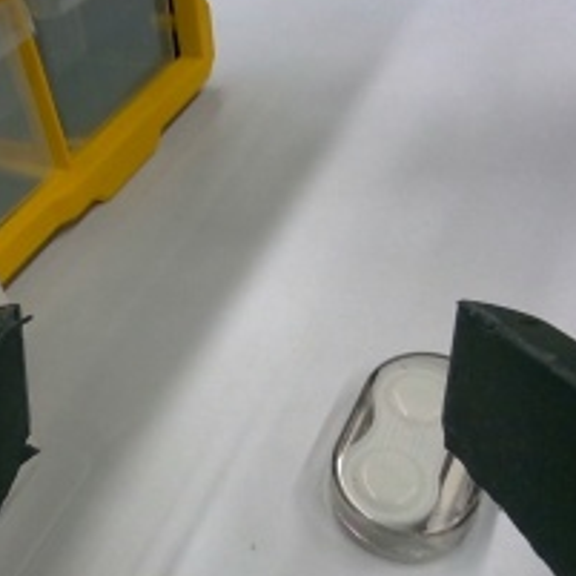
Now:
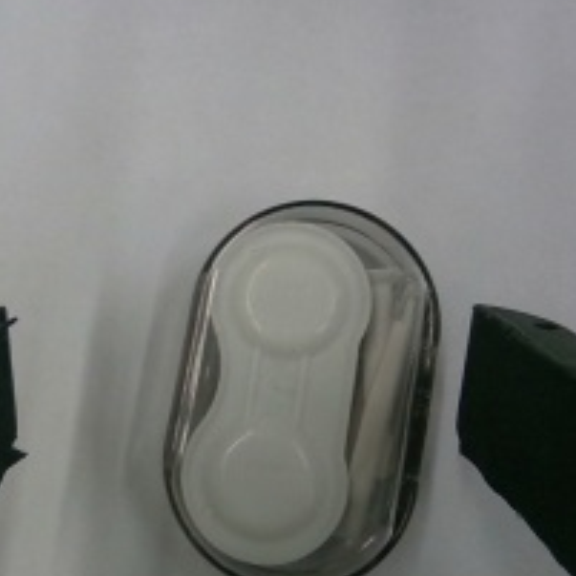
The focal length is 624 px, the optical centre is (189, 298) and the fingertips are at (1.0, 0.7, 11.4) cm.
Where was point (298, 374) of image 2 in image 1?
[418, 434]
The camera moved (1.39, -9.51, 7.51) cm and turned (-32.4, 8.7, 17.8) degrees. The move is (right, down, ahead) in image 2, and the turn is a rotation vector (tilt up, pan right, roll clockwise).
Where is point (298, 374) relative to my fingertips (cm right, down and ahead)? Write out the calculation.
Same point in image 1: (418, 434)
Lens distortion: small
Corrected for the turn = (418, 434) rotated by (32.4, -8.7, -17.8) degrees = (300, 11)
Parallax in y = 11 - 374 = -363 px
Pixels from centre = 11 - 298 = -287 px
Depth = (focal length * move down - pixels from centre * move ahead) / parallax = (624 * (-9.51) - (-287) * 7.51) / (-363) = (-5934.24 - (-2155.37)) / (-363) = -3778.87 / (-363) = 10.4 cm
Right of the camera = (x - centre x) * depth / focal length = (298 - 189) * 10.4 / 624 = 1.8 cm
Down from the camera = (y - centre y) * depth / focal length = (374 - 298) * 10.4 / 624 = 1.3 cm
Offset = (right, down, depth) - fingertips = (1.8, 1.3, 10.4) - (1.0, 0.7, 11.4) = (0.8, 0.6, -1.0) cm
Is that point where the fingertips would close? yes
